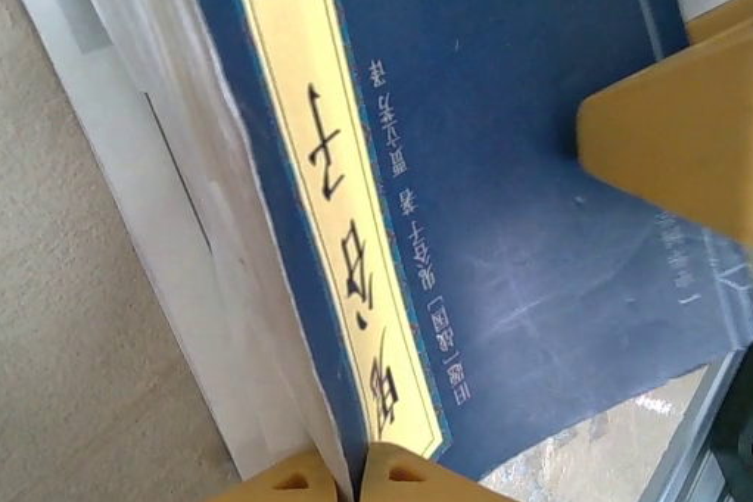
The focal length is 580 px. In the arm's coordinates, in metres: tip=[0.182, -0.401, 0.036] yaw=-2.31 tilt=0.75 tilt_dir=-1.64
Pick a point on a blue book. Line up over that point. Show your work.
Blue book: at (495, 211)
Where the gripper would land: (296, 448)
Gap right in the picture ≈ 0.041 m
Gap up in the picture ≈ 0.046 m
Picture right, in the arm's axes = (cos(yaw), sin(yaw)) = (cos(-2.31), sin(-2.31)) = (-0.674, -0.739)
Picture up, in the arm's axes = (-sin(yaw), cos(yaw)) = (0.739, -0.674)
Move = gap right × picture right + gap up × picture up = 0.041 × (-0.674, -0.739) + 0.046 × (0.739, -0.674) = (0.006, -0.061) m
Goal = tip + move = (0.182, -0.401) + (0.006, -0.061) = (0.188, -0.462) m
Length of the move = √(0.006² + (-0.061)²) = 0.061 m
Lined up already (within 0.02 m)? 0.061 ≥ 0.02, so no
